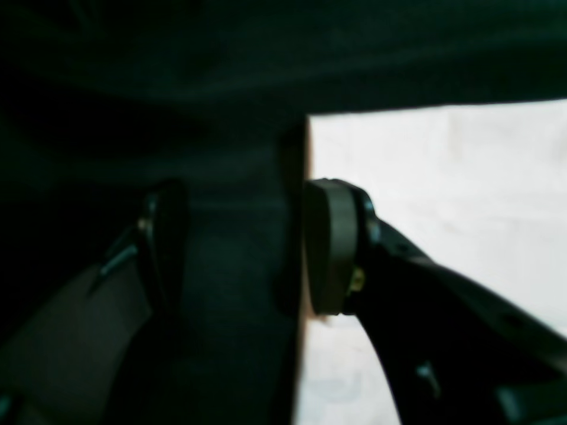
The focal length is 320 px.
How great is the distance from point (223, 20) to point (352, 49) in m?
0.083

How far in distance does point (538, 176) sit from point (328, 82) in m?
0.125

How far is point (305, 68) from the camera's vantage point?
196 mm

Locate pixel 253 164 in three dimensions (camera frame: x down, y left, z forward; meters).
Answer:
(-0.030, 0.019, 0.199)

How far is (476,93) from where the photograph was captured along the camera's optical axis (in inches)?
7.37

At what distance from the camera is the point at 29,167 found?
19.4 centimetres

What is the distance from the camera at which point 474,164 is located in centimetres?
18.6

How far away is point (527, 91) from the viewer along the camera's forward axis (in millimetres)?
185

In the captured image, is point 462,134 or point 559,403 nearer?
point 559,403

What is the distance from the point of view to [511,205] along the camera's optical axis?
18.4 centimetres

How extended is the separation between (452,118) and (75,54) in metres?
0.232

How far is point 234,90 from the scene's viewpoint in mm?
196

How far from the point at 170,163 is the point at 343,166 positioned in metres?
0.108

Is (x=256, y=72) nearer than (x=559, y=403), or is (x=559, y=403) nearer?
(x=559, y=403)

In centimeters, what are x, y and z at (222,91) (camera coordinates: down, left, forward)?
(-7.4, 3.7, 19.5)

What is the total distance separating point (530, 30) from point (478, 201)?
9.8 cm

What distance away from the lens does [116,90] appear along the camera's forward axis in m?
0.192

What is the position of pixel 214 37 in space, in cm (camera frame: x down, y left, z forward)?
(-11.0, 4.4, 20.0)

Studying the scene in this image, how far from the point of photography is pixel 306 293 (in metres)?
0.191

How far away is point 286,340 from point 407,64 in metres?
0.176
